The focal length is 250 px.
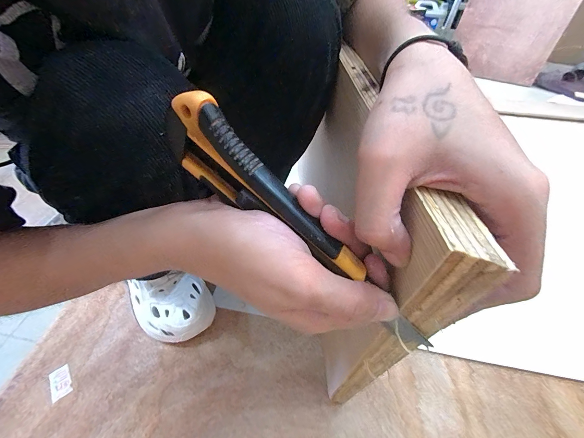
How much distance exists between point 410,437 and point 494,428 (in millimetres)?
123

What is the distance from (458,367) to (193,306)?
0.439 metres

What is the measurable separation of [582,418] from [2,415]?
2.734 feet

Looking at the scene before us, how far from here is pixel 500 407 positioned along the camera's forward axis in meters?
0.374

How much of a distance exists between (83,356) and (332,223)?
0.510 m

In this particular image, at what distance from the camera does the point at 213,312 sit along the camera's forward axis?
1.466ft

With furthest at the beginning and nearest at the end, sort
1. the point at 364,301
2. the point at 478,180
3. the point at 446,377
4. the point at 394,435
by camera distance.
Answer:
1. the point at 446,377
2. the point at 394,435
3. the point at 364,301
4. the point at 478,180

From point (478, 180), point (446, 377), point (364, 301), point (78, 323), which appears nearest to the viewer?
point (478, 180)

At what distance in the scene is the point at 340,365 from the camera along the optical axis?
0.961ft

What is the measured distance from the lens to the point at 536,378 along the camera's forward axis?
0.402 meters

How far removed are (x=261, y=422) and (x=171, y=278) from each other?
0.261 m

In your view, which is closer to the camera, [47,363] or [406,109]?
[406,109]

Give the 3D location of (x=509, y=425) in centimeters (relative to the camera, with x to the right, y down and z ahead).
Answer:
(30.8, 29.2, 36.0)

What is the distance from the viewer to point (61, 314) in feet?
1.491

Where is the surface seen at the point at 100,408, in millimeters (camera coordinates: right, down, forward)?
(-275, 271, 365)

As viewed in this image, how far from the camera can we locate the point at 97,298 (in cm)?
47.2

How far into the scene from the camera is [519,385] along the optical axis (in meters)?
0.394

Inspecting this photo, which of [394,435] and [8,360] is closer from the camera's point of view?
[394,435]

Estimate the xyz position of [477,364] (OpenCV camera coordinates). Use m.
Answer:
(0.298, 0.235, 0.409)

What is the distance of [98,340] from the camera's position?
430 mm

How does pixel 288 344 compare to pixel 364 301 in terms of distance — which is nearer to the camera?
pixel 364 301

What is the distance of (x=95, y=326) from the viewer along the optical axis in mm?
444

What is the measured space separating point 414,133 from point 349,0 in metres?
0.214
